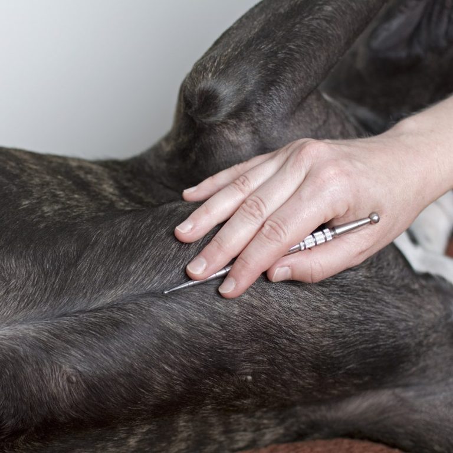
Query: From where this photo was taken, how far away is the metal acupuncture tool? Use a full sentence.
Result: From the lens, the metal acupuncture tool is about 0.573 metres away.
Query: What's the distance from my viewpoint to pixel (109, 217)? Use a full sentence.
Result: Judging by eye, pixel (109, 217) is 0.629 metres from the camera.
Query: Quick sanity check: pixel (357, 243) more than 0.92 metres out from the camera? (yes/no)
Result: No.
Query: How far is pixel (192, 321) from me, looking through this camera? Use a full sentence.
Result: The depth of pixel (192, 321) is 0.582 metres.
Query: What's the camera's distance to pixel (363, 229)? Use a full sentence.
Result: The depth of pixel (363, 229) is 0.583 metres.
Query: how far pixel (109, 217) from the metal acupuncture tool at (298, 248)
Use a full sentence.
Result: The actual distance between pixel (109, 217) and the metal acupuncture tool at (298, 248) is close to 0.129 metres.
